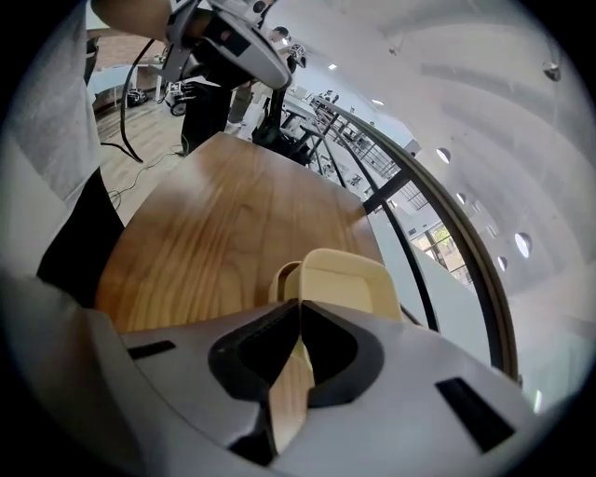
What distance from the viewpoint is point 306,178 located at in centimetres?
45.2

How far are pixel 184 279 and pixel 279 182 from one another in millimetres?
312

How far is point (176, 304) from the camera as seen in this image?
13.2 cm

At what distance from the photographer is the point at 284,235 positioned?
0.281 m

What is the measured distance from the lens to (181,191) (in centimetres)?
21.1

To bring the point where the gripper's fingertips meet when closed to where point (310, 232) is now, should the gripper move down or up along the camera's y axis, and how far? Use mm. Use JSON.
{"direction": "up", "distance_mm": 56}

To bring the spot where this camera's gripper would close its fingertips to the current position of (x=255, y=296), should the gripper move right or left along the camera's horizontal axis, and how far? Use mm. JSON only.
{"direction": "left", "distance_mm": 58}

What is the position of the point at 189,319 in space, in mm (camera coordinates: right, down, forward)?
(-137, 106, 132)

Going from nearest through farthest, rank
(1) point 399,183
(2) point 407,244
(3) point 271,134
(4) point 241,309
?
(4) point 241,309 → (2) point 407,244 → (1) point 399,183 → (3) point 271,134

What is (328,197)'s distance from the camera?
0.452 meters

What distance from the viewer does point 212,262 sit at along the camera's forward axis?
0.186m

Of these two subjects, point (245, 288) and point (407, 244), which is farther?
point (407, 244)

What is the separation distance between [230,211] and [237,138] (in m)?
0.320

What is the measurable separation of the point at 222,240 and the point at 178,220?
0.082 m

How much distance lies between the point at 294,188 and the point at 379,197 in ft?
1.589

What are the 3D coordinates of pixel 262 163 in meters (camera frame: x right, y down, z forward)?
(-0.110, -0.203, 0.377)

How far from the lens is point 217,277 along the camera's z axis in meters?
0.179

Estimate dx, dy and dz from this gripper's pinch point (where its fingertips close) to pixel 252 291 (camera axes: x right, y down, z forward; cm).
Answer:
(-6.3, 3.2, 8.7)

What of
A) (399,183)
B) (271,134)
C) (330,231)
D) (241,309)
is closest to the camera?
(241,309)

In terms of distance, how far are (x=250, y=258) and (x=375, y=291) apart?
0.651 ft

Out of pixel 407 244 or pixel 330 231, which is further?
pixel 407 244

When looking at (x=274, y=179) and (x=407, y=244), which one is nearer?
(x=274, y=179)

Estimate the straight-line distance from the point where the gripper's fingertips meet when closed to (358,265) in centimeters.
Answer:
10.1

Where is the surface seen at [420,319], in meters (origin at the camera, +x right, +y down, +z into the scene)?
(1.537, 1.092, 1.303)

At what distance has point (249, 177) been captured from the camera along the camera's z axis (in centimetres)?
31.9

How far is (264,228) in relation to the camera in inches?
10.40

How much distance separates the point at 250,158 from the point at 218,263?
31.3 cm
